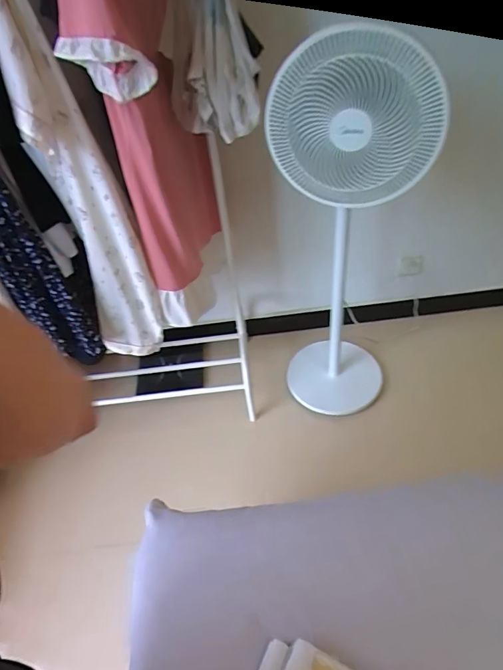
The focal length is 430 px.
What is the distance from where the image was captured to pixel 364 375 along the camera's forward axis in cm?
143.4

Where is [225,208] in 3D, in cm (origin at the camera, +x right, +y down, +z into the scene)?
(-7.2, -35.4, 119.8)

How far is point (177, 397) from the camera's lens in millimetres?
1432

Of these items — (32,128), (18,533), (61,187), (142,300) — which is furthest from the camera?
(18,533)

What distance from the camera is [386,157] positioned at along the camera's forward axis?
0.815 m

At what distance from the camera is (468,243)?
1429 mm

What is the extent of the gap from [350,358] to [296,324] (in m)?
0.261

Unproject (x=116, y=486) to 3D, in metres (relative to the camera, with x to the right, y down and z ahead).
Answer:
(-0.426, 0.478, 1.349)

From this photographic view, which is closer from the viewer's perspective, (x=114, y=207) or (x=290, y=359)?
(x=114, y=207)

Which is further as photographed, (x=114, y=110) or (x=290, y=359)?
(x=290, y=359)

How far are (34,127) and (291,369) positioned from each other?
1.072 m

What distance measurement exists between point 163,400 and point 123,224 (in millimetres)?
693

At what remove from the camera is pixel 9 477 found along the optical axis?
1282 millimetres

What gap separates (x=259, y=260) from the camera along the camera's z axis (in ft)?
4.657

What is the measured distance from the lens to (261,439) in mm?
1427

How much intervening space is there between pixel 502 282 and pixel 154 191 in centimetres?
124.0

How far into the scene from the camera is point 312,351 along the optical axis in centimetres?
153.7

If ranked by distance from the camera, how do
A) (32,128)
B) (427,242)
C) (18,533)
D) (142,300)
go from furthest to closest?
(427,242)
(18,533)
(142,300)
(32,128)

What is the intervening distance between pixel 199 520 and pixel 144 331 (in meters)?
0.523

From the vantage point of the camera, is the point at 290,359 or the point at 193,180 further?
the point at 290,359

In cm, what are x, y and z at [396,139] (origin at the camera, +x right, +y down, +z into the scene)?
(27.1, -36.5, 80.1)

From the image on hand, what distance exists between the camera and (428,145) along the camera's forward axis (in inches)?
29.78

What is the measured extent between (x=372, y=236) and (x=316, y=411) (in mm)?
598
